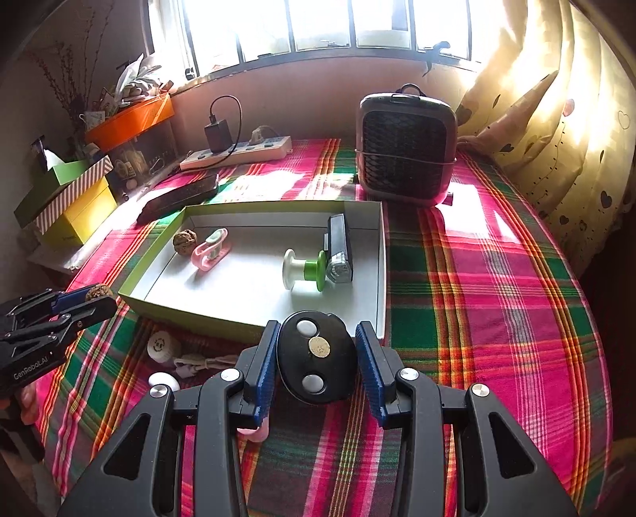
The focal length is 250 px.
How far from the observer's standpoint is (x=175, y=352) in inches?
6.61

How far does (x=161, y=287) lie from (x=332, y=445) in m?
0.227

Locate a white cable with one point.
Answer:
(203, 362)

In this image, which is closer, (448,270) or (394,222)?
(448,270)

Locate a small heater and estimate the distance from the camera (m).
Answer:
(405, 149), 0.231 m

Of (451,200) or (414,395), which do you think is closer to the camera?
(414,395)

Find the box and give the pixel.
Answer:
(206, 314)

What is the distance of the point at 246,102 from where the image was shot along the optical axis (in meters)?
0.499

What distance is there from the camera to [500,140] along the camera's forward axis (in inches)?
13.62

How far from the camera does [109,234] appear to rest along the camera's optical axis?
0.348 m

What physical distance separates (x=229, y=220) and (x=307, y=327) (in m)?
0.217

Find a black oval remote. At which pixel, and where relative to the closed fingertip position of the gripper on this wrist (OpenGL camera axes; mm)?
[315, 357], offset (-1, -3, 27)

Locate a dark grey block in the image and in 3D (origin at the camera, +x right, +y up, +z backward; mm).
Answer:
(338,248), at (19, 15, -203)

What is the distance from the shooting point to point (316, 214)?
25.5cm

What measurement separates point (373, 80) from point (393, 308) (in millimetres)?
507

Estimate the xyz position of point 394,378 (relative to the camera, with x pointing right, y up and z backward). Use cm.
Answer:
(2.8, -4.0, -7.7)

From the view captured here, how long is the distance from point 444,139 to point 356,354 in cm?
23.0

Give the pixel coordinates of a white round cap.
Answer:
(161, 346)

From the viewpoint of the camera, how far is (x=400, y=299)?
194mm

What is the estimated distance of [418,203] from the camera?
0.270 meters

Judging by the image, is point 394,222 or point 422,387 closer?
point 422,387

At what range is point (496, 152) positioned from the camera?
0.378 meters

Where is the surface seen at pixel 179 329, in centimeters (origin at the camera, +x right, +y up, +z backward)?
(-12.5, -5.8, -19.4)
